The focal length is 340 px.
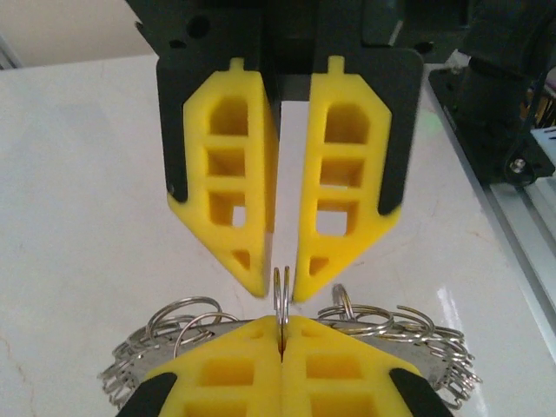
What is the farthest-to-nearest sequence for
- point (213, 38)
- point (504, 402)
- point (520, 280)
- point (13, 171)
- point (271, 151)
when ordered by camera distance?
point (13, 171), point (520, 280), point (504, 402), point (271, 151), point (213, 38)

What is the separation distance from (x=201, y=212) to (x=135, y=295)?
0.800 feet

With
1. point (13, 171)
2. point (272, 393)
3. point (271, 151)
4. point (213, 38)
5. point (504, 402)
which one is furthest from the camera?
point (13, 171)

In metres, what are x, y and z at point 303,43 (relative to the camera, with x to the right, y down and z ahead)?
(0.007, -0.047, 0.097)

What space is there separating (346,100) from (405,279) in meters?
0.234

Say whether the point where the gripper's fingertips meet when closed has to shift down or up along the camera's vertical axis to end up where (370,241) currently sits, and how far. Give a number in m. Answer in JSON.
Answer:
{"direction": "up", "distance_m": 0.026}

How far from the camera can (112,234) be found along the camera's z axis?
0.343 metres

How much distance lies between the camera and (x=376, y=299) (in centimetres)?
27.2

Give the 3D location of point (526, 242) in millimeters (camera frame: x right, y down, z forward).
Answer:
(212, 30, 290)

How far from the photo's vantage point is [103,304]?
11.61 inches

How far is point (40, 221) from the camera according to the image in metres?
0.364

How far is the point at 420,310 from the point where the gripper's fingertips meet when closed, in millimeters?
206

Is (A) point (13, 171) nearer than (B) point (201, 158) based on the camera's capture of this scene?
No

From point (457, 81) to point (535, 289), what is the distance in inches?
10.99

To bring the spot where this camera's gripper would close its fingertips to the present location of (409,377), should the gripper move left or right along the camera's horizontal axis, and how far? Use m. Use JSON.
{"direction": "right", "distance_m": 0.022}

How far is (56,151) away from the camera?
43.8 cm

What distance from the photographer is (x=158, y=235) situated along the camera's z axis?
0.336 meters

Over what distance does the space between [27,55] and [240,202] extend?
78.5 centimetres

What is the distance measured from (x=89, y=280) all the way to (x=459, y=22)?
0.334m

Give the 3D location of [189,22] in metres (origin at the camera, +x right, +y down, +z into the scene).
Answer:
(-0.022, -0.047, 0.086)

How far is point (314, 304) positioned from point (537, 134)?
0.310m

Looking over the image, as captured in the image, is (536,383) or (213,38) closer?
(213,38)

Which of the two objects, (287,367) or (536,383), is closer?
(287,367)

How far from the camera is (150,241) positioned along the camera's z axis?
1.089 feet

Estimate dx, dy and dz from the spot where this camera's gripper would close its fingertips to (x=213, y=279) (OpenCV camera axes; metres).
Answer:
(-0.059, 0.028, 0.205)

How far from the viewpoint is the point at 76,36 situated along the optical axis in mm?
622

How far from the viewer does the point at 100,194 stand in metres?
0.380
